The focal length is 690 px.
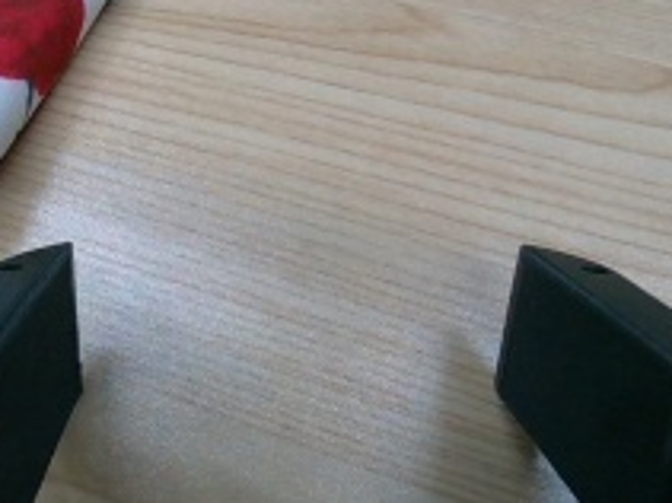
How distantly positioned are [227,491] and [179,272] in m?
0.037

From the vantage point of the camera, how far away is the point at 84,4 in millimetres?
130

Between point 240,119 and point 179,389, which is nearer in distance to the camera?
point 179,389

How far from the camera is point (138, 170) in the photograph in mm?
122

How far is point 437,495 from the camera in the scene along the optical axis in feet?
0.333

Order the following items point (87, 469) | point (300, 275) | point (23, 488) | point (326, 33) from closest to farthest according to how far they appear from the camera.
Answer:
point (23, 488)
point (87, 469)
point (300, 275)
point (326, 33)

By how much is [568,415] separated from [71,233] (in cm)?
8.1

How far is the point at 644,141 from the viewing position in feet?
0.459

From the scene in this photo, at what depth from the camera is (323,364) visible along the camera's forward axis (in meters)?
0.109

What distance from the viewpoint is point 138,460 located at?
97 millimetres

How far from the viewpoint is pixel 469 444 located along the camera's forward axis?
106mm

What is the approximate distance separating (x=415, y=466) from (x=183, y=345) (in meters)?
0.039

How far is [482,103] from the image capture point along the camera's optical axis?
5.52 inches

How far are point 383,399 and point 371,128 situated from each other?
0.172 feet

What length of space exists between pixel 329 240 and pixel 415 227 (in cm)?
1.5

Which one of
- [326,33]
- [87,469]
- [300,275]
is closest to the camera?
[87,469]

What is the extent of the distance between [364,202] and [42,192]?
5.7cm

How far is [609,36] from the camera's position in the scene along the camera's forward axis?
0.154 meters

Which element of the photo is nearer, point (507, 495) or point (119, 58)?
point (507, 495)

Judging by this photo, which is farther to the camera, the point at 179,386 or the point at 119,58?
the point at 119,58

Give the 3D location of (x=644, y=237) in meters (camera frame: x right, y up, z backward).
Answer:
(0.052, 0.002, -0.129)

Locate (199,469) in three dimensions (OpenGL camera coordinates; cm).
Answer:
(-2.0, -3.2, -9.8)

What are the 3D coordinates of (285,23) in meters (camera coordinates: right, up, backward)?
(-0.011, 0.048, -0.145)
